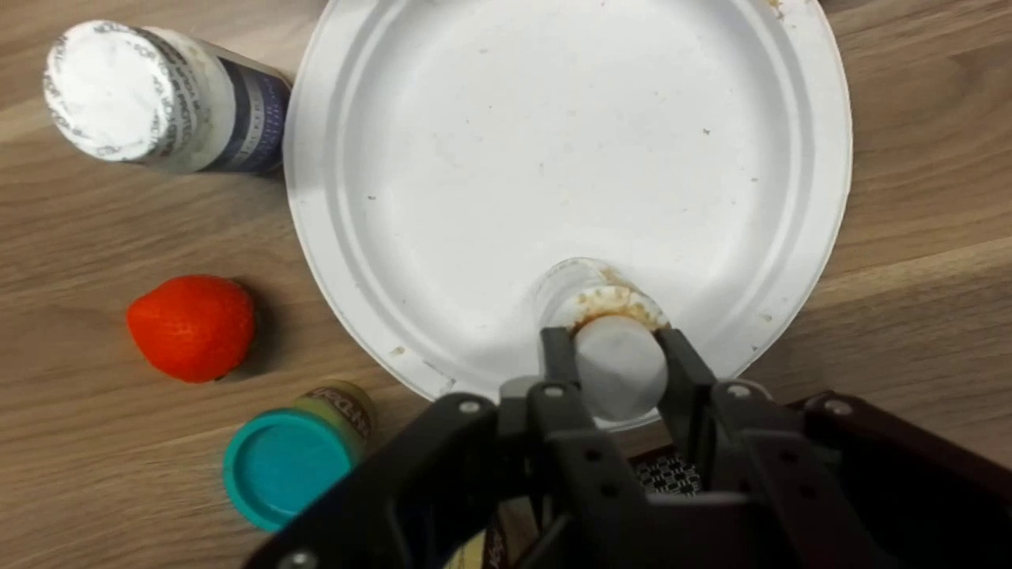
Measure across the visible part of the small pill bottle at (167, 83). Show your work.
Physical size ≈ 4.3 cm
Edges: (153, 168), (176, 32)
Size in the image = sqrt((176 - 153)^2 + (168 - 32)^2) = 138 px
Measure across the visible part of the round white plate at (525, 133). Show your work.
Physical size ≈ 21.8 cm
Edges: (290, 199), (845, 199)
Size in the image = 845 - 290 = 555 px
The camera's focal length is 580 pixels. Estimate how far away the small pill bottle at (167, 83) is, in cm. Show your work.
Distance = focal length * physical size / size in the image = 580 * 4.3 / 138 = 18.1 cm
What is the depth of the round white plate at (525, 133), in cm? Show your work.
Distance = focal length * physical size / size in the image = 580 * 21.8 / 555 = 22.8 cm
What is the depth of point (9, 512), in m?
0.297
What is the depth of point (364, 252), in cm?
24.5
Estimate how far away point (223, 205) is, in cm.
25.7
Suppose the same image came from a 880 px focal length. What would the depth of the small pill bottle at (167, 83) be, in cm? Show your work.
Distance = focal length * physical size / size in the image = 880 * 4.3 / 138 = 27.4 cm
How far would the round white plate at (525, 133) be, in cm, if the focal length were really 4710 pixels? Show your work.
Distance = focal length * physical size / size in the image = 4710 * 21.8 / 555 = 185.0 cm
